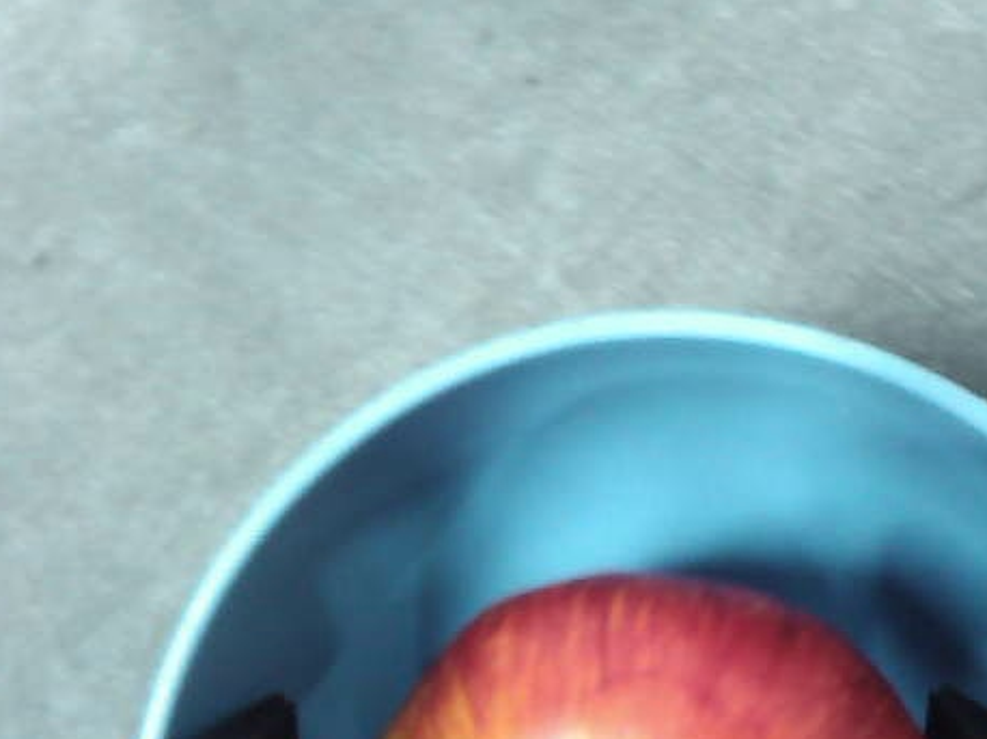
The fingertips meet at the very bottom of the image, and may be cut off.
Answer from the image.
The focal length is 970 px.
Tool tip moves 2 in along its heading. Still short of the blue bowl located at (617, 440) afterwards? no
